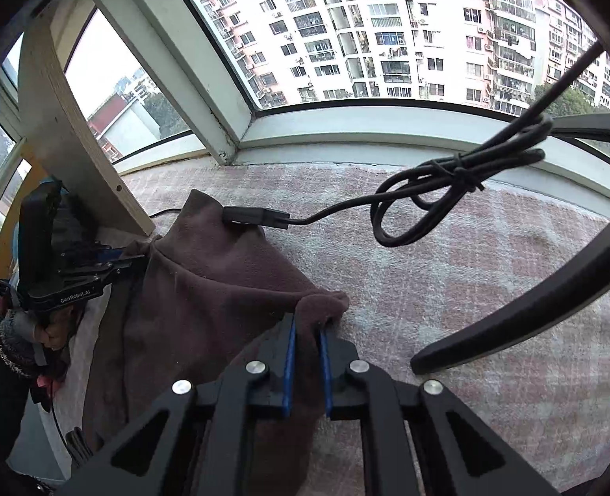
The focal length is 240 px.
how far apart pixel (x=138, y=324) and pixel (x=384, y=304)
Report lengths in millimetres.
~220 millimetres

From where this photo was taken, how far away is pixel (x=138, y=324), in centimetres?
~18.8 centimetres

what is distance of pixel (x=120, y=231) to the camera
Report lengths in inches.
~11.8 inches

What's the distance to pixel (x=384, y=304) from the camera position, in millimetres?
~141 millimetres

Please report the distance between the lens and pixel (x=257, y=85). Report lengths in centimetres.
~21.8 centimetres

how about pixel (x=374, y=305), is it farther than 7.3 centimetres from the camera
yes

